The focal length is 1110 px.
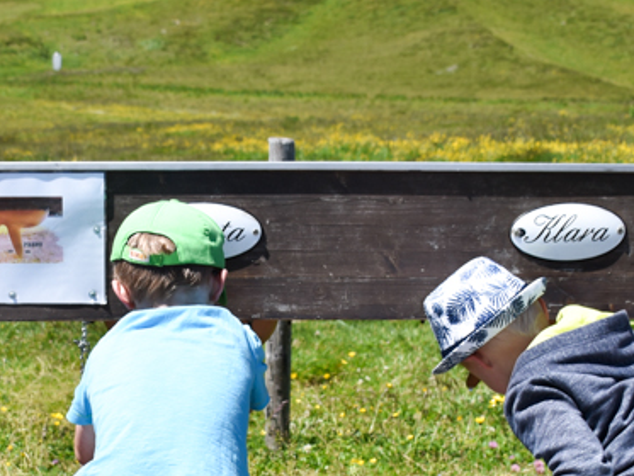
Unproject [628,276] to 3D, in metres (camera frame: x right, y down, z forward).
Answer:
(0.85, 0.11, 3.18)

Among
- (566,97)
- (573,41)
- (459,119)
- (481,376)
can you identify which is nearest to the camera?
(481,376)

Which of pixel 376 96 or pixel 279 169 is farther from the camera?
pixel 376 96

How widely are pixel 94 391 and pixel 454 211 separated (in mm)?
1148

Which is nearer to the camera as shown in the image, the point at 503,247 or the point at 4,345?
the point at 503,247

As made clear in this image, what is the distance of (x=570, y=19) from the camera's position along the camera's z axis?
63804 millimetres

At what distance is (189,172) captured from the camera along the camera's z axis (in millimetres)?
3022

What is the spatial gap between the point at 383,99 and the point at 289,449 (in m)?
41.6

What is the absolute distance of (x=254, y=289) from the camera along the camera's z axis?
10.0 feet

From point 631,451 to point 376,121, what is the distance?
29947mm

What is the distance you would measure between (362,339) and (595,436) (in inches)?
200

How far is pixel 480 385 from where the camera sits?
6.36m

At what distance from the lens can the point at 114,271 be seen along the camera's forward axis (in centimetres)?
281

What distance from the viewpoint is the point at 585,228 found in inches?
123

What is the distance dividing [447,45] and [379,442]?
55909 millimetres

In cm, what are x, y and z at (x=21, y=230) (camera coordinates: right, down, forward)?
(-82, -2, 301)

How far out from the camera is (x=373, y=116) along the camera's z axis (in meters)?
35.7

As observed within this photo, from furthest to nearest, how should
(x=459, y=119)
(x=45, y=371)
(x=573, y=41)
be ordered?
1. (x=573, y=41)
2. (x=459, y=119)
3. (x=45, y=371)

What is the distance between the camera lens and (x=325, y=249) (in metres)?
3.08

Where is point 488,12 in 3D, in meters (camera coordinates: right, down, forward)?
(9.64, -12.76, 66.10)

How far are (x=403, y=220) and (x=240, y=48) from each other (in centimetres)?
6518

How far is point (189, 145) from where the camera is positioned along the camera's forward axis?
2529cm

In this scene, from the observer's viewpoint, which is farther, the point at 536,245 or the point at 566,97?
the point at 566,97
